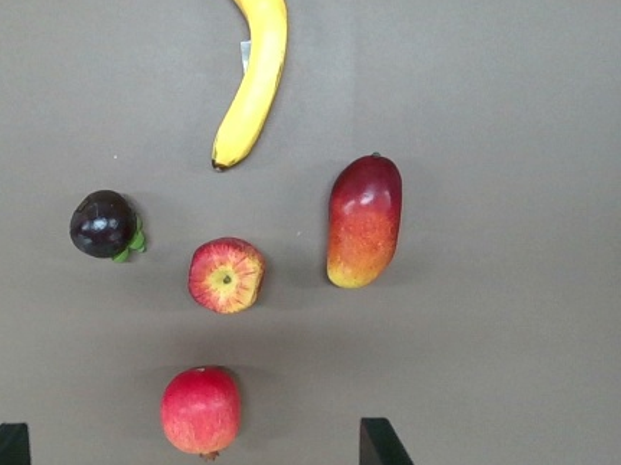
How far does the hand have to reach forward to get level with the pomegranate?
[A] 65.5 cm
[B] 16.2 cm
[C] 32.6 cm

C

